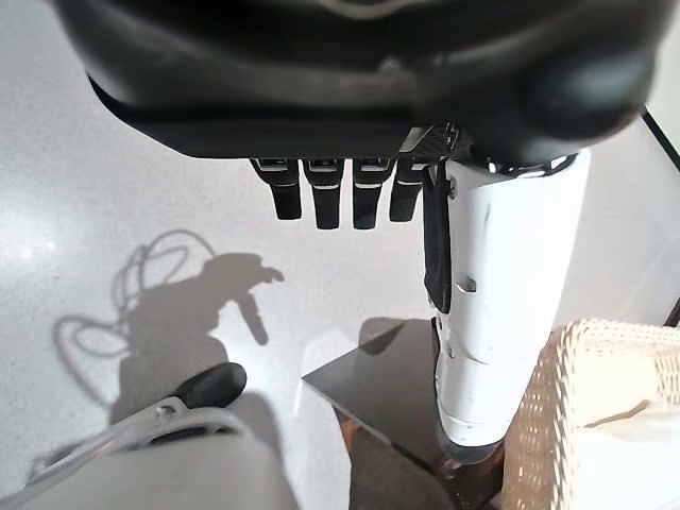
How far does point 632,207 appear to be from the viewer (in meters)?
1.01

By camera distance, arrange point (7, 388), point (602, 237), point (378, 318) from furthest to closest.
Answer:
point (602, 237), point (378, 318), point (7, 388)

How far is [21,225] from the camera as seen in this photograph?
488mm

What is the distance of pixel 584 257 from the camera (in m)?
0.88

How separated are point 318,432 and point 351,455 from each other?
0.244 ft

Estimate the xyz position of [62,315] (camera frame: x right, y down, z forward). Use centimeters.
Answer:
(-40.5, 9.3, 48.3)

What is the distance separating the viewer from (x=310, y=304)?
2.048ft

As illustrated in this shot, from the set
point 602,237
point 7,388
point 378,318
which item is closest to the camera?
point 7,388

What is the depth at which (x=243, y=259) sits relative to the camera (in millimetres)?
599

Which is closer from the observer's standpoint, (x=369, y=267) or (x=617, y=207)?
(x=369, y=267)

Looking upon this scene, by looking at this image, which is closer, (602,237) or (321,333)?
(321,333)

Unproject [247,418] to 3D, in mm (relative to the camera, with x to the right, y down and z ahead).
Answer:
(-163, 268, 547)

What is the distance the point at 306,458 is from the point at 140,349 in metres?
0.32

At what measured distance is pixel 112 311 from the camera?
1.665 ft

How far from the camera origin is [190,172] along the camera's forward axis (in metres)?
0.60

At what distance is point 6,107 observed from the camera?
0.51m

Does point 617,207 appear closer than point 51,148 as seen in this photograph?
No

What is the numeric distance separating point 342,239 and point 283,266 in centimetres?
12.9

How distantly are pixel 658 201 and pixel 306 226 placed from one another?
1137 mm

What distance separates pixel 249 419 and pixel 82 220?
39.8 cm

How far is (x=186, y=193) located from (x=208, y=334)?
0.24m

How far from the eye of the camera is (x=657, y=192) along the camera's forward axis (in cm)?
108.1

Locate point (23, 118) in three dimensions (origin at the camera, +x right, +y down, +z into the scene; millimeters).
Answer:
(-496, -199, 519)
